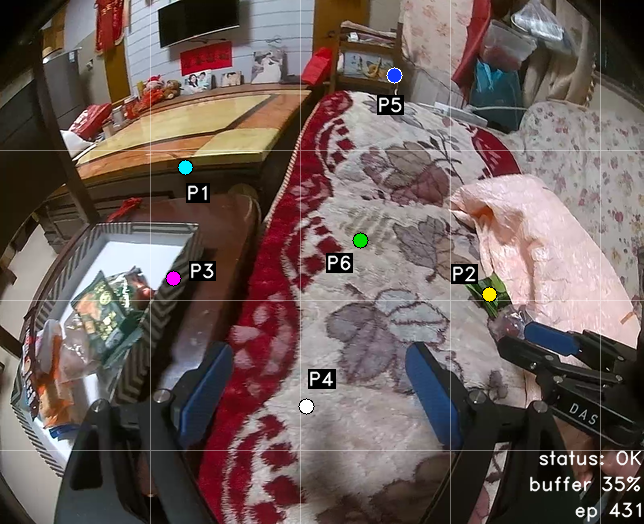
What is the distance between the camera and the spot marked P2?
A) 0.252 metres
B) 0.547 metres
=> A
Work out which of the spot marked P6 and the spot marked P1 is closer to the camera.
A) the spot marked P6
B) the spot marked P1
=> A
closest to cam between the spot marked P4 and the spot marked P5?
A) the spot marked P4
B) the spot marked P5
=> A
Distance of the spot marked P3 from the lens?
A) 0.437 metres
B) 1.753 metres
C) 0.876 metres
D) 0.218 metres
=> D
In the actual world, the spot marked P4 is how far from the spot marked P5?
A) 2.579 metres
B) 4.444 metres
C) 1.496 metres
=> C
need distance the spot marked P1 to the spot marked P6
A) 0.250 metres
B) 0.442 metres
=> B
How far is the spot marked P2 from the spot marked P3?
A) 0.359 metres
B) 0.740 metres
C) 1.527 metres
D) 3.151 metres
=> A
